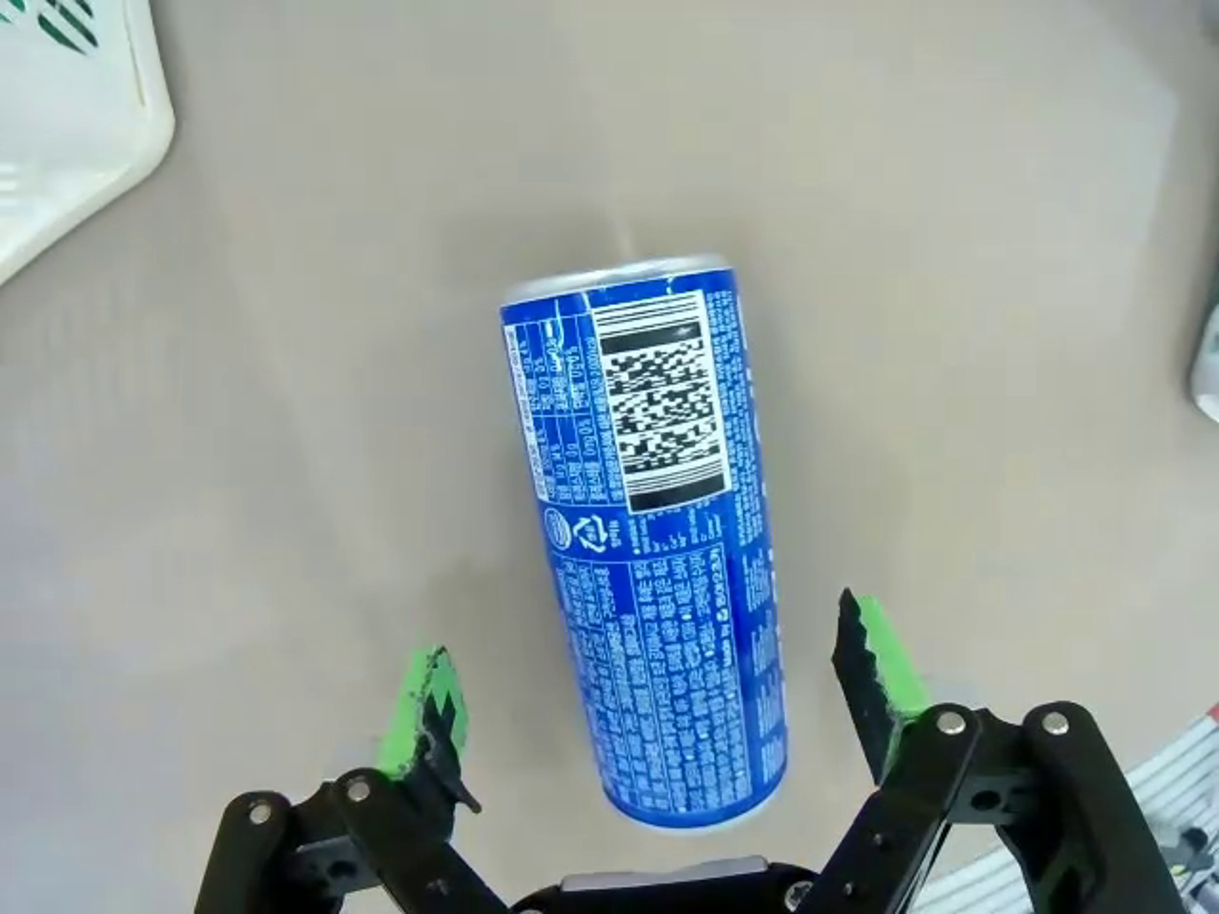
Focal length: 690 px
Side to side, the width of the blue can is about 5 centimeters.
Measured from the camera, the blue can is 13 centimeters away.
